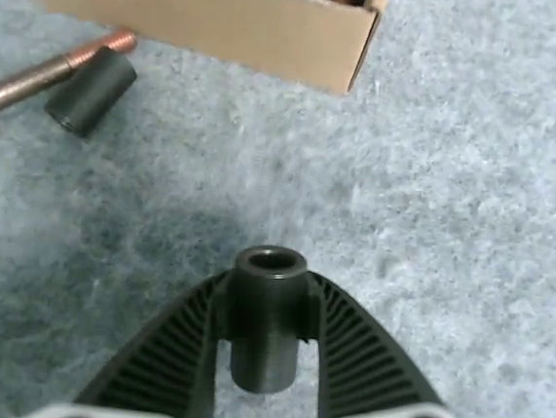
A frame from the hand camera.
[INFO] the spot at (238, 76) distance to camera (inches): 7.6
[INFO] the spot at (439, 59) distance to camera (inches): 8.0
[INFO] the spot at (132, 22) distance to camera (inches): 7.4
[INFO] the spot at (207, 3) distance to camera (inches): 6.4
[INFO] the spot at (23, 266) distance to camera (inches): 6.3
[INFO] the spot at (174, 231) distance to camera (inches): 6.6
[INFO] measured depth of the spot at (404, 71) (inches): 7.8
